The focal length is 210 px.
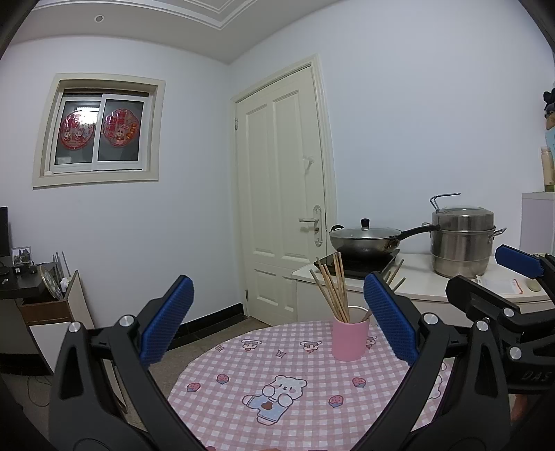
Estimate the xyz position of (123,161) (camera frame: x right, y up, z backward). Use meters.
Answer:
(-1.165, 0.389, -1.259)

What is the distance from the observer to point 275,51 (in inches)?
56.42

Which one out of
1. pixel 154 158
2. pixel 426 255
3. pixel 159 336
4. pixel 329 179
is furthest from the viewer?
pixel 154 158

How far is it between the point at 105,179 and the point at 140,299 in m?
0.894

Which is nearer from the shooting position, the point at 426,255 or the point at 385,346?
the point at 385,346

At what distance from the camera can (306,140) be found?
4.323ft

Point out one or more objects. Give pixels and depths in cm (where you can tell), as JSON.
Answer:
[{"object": "pink cup", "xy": [348, 340], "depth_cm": 37.1}, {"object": "white counter", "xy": [433, 281], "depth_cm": 56.4}, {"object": "lidded wok", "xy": [367, 239], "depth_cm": 73.0}, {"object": "door", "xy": [281, 195], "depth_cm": 150.3}, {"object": "pink checked cloth", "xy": [277, 398]}, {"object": "steel steamer pot", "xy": [462, 239], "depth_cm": 51.0}]

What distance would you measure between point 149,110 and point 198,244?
1197mm

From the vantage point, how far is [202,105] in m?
1.648

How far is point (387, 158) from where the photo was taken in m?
0.987

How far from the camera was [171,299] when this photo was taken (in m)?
0.087

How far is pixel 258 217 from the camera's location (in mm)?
1680

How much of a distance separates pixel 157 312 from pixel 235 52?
2311mm

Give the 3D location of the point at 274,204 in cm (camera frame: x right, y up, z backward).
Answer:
(-3.9, 6.6, -155.2)

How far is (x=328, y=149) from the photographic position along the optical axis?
47.67 inches

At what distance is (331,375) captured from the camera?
1.098ft

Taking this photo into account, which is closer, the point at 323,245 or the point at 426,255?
the point at 426,255

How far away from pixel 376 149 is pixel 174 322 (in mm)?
1164
